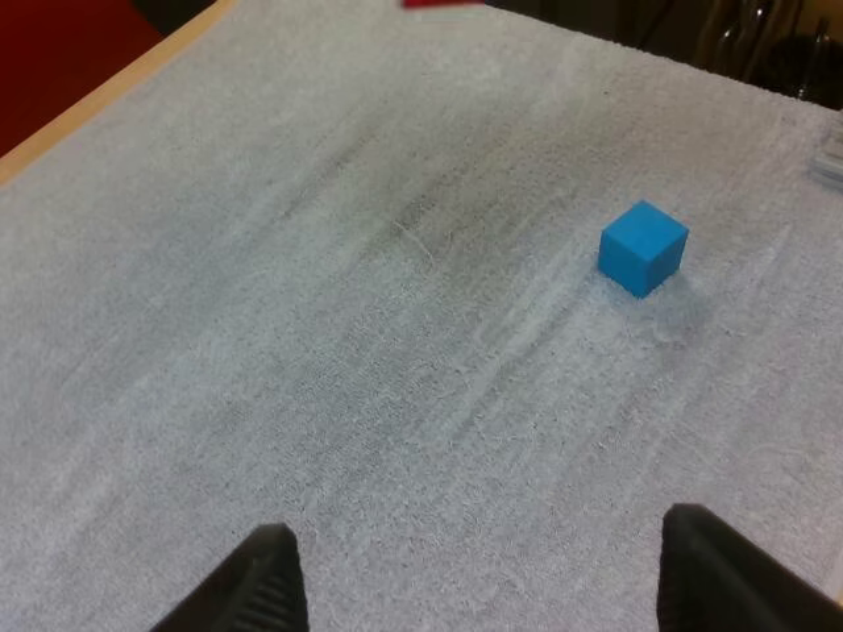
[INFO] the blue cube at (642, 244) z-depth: 0.513 metres
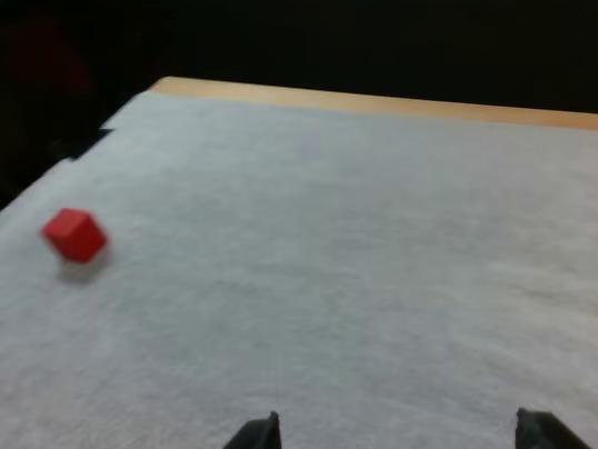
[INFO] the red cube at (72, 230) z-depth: 0.678 metres
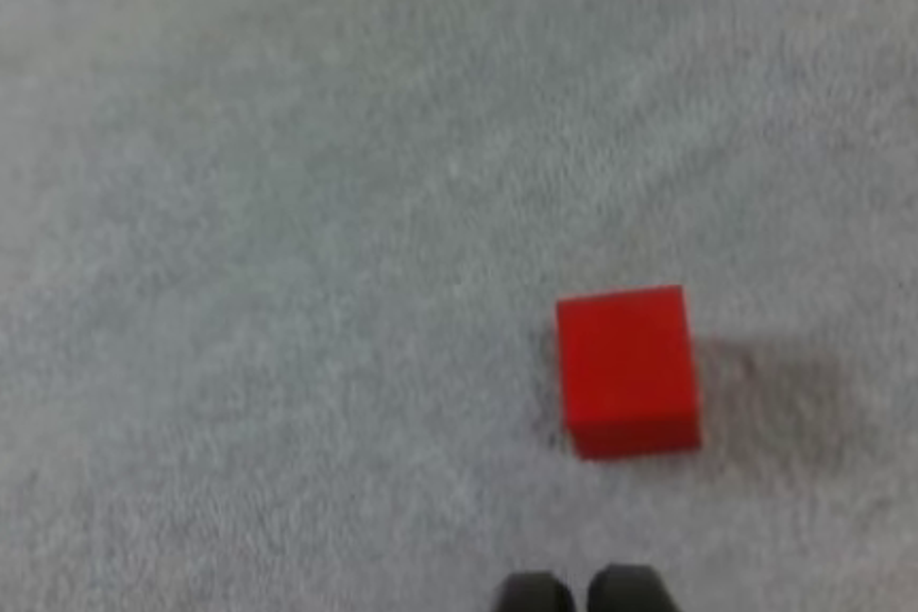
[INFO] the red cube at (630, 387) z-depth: 0.375 metres
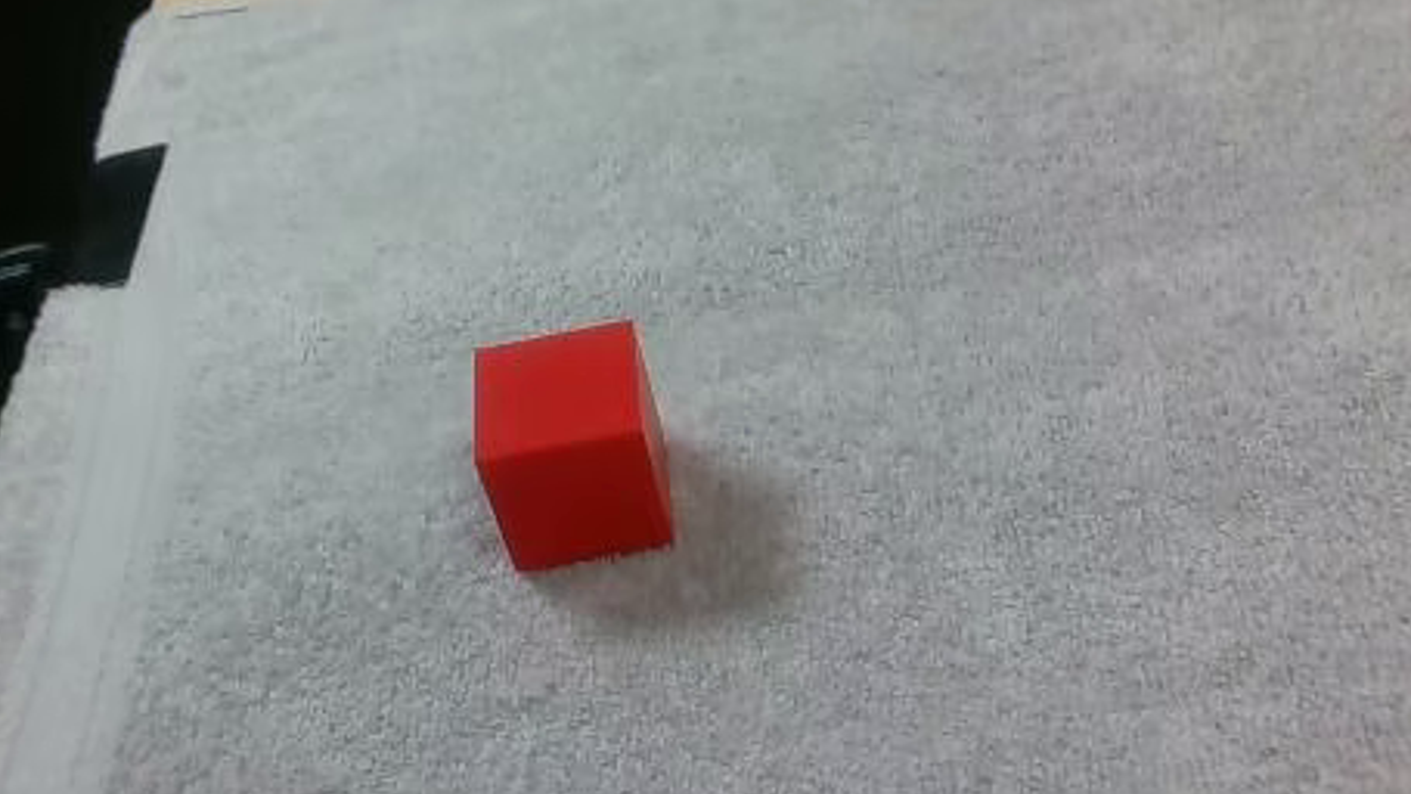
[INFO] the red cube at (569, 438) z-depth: 0.420 metres
